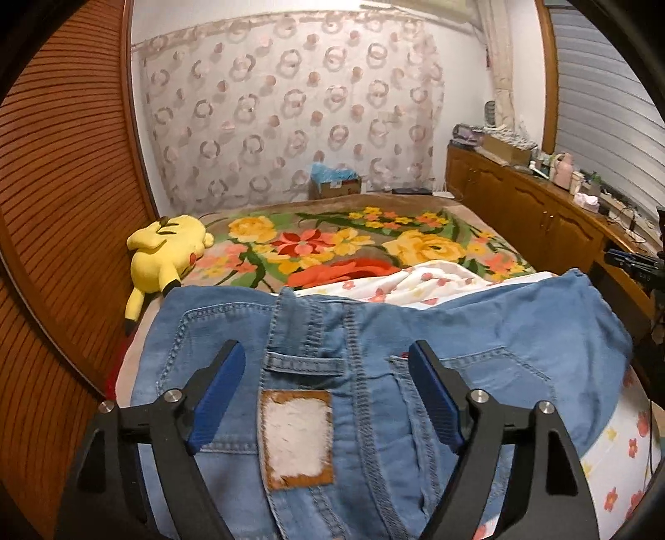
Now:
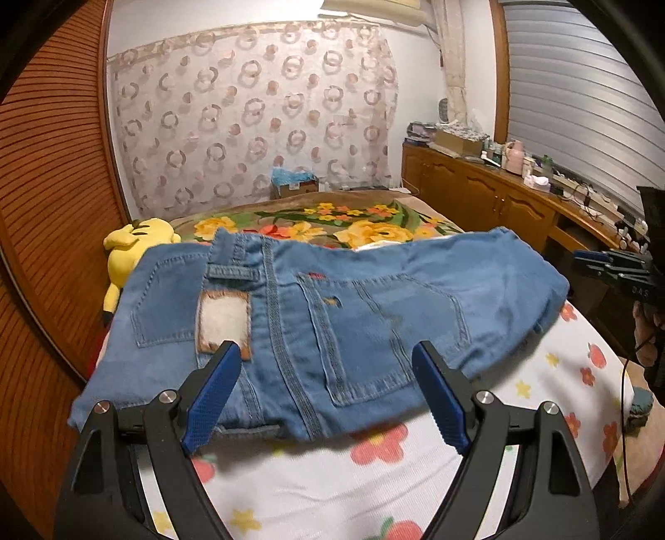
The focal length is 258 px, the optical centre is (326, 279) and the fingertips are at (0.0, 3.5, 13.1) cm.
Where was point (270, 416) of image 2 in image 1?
out of view
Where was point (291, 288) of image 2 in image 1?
[385, 383]
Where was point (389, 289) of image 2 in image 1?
[489, 371]
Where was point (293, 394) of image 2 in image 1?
[386, 522]
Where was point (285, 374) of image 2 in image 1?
[379, 500]
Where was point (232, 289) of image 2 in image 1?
[305, 388]
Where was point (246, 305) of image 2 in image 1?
[326, 410]
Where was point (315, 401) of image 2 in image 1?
[410, 527]
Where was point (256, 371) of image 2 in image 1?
[341, 495]
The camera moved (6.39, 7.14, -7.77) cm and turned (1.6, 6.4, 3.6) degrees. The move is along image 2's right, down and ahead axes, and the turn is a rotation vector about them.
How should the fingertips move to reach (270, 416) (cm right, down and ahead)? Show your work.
In image 1: out of view, so can't triangulate
Depth by eye ≈ 16.7 cm
Right of the camera ≈ -4.1 cm
Down from the camera ≈ 10.0 cm
Offset = (right, down, depth) - fingertips = (-4.1, 10.0, 16.7) - (0.0, 3.5, 13.1) = (-4.1, 6.5, 3.6) cm
Would the fingertips close on that exact spot? no
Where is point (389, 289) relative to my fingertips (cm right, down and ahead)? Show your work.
In image 1: (489, 371)
Lens distortion: too large to triangulate
Depth by eye ≈ 29.2 cm
Right of the camera ≈ 7.3 cm
Down from the camera ≈ 1.1 cm
Offset = (right, down, depth) - fingertips = (7.3, 1.1, 29.2) - (0.0, 3.5, 13.1) = (7.3, -2.4, 16.1) cm
Would the fingertips close on that exact spot? no
